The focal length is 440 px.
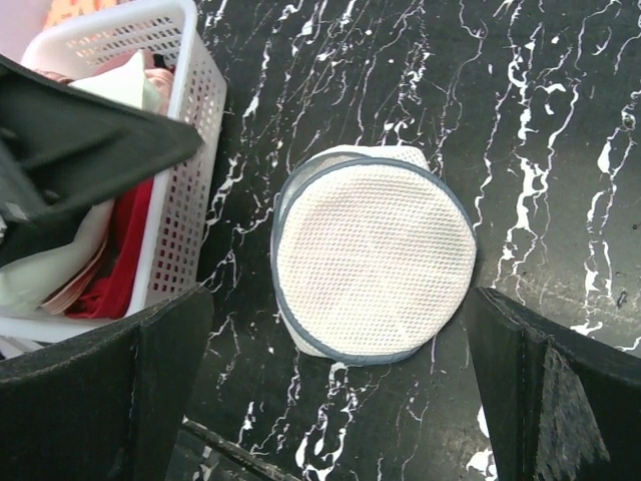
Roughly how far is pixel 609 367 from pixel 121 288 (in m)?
0.412

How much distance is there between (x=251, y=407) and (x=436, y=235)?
0.245 m

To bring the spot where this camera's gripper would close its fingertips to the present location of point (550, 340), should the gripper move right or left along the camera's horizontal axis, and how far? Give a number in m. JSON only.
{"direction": "right", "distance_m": 0.043}

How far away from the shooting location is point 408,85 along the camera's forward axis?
1.394 ft

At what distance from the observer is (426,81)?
416 millimetres

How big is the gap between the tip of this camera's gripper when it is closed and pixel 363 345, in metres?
0.205

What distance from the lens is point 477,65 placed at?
1.299 feet

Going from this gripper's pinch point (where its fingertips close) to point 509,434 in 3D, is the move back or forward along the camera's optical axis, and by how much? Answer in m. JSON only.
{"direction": "back", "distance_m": 0.045}

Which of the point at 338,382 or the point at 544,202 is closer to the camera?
the point at 544,202

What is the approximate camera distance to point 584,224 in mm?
325

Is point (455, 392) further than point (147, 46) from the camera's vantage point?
No

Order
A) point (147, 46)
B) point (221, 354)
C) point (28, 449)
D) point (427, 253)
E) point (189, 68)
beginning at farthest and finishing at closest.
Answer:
point (147, 46) > point (221, 354) > point (189, 68) > point (427, 253) > point (28, 449)

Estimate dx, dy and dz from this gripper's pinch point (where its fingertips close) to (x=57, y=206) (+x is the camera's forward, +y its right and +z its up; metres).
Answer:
(0.049, -0.119, 0.033)

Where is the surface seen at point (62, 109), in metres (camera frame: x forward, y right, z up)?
(0.205, -0.115, 0.059)

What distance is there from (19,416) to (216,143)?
46.7cm

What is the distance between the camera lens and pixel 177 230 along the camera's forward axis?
0.433 metres

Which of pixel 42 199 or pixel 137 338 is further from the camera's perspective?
pixel 42 199

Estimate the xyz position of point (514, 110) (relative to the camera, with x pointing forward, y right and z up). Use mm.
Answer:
(370, 172, 115)

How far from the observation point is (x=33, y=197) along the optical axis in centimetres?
19.3

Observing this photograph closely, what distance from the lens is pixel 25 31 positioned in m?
0.691

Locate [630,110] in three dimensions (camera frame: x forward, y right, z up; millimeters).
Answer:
(327, 250, 105)

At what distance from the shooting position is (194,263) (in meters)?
0.473

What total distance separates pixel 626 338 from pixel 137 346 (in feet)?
1.088

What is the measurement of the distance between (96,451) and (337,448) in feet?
1.078

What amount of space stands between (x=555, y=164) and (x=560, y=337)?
0.996ft

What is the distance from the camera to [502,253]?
1.143 ft

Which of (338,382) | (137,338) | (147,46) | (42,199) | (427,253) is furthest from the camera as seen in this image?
(147,46)
